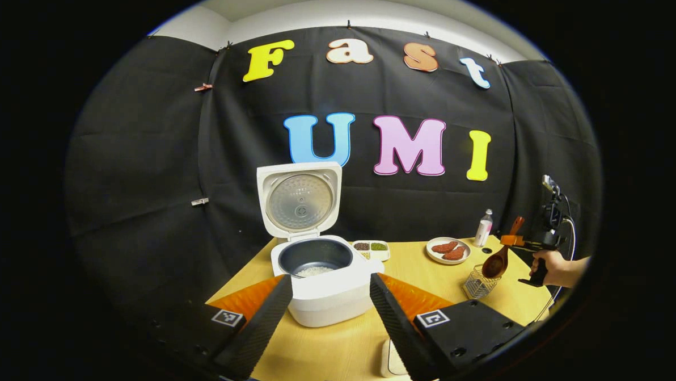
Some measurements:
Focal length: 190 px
**Question:** How far off is the point at (460, 273) from whoever took this picture? Roughly is fine.
**Answer:** 19 inches

**Question:** Tell me the distance from the viewpoint to the point at (381, 268). Roughly is fine.
**Answer:** 14 inches

**Question:** Of the point at (178, 225) and the point at (279, 268), which is a longer way from the camera?
**Answer:** the point at (178, 225)

**Question:** What's the camera depth reading for the point at (207, 269)? Roughly is fine.
**Answer:** 30 inches

**Question:** At what distance from the camera does the point at (410, 118) appear? Roughly is fine.
**Answer:** 29 inches

**Question:** Compute the depth of the point at (245, 149) in camera coordinates. Roughly is fine.
**Answer:** 32 inches

